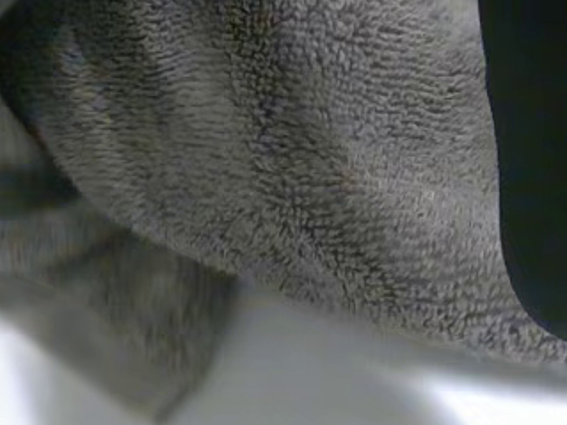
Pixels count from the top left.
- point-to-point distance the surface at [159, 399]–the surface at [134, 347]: 2 centimetres
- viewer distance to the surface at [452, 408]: 18 centimetres
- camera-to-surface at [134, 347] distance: 21 centimetres
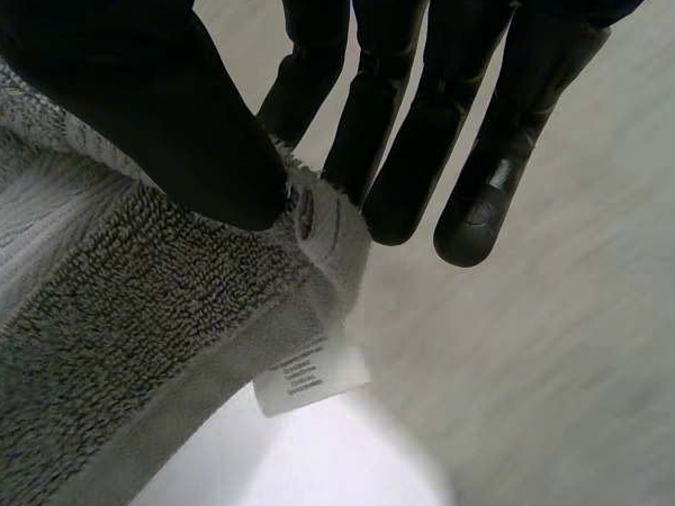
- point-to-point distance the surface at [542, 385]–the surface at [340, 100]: 44 centimetres
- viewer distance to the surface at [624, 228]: 51 centimetres
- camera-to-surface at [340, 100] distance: 55 centimetres
